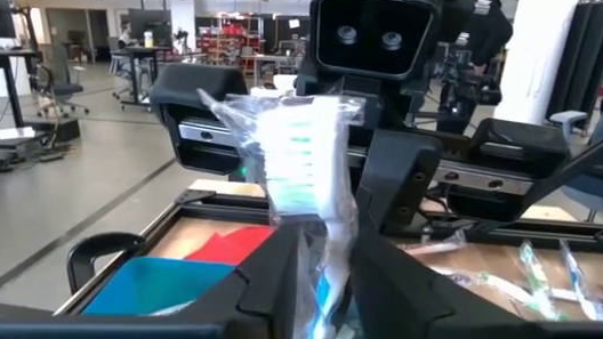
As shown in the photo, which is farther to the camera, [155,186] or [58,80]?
[58,80]

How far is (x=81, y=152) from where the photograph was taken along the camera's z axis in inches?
148.28

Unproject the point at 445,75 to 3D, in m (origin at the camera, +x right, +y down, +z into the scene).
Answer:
(0.680, -0.440, 1.779)

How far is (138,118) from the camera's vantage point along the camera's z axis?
5.108 metres

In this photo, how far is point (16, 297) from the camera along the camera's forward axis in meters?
1.654

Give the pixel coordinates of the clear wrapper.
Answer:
(321, 232)

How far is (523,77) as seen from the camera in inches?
188.77

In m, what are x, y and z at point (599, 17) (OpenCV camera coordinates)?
(3.421, -1.745, 4.397)

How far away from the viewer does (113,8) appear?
4.836 m

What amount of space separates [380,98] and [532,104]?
216.36 inches

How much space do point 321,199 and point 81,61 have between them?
5.934 meters

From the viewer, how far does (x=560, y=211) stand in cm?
72.7

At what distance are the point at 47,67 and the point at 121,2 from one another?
55.06 inches

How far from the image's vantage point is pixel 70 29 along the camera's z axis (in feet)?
15.702

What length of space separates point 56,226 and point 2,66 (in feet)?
7.110

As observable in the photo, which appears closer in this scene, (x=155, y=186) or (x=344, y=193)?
(x=344, y=193)

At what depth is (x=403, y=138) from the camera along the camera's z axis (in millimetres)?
152

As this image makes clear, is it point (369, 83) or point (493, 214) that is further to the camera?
point (493, 214)
